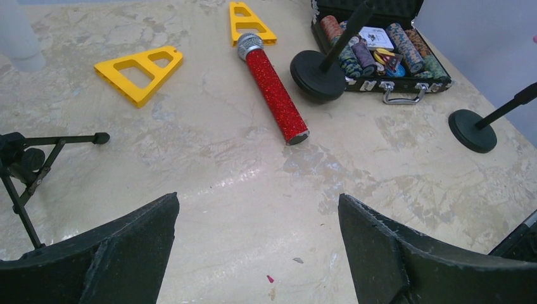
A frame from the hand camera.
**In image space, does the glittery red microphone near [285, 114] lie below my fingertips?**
No.

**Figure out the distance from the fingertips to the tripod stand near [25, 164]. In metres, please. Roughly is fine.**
About 0.25 m.

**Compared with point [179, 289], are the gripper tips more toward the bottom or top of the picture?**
The gripper tips are nearer the top of the picture than point [179, 289].

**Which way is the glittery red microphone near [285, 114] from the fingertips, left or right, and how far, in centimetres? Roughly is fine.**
3 cm right or so.

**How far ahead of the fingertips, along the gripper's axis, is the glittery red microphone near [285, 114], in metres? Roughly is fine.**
That'd be 0.26 m.

